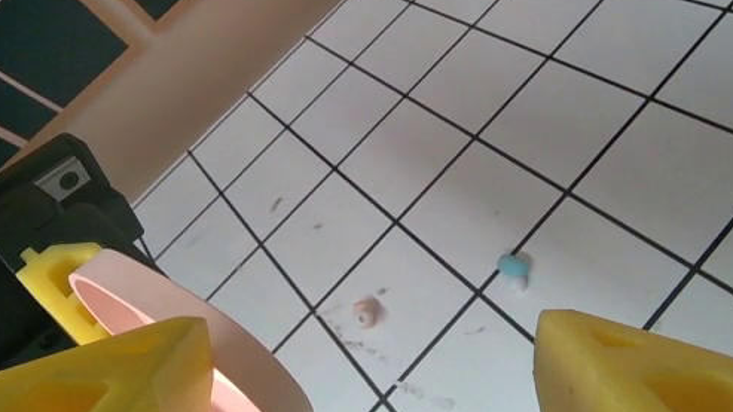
Which appears later when sweeping across the photo from right to left, the light blue earbud at column 515, row 271 or the pink earbud at column 365, row 314?
the pink earbud
To shrink the gap between the light blue earbud at column 515, row 271 and the pink earbud at column 365, row 314, which way in the picture should the light blue earbud at column 515, row 271 be slid, left or right?
left
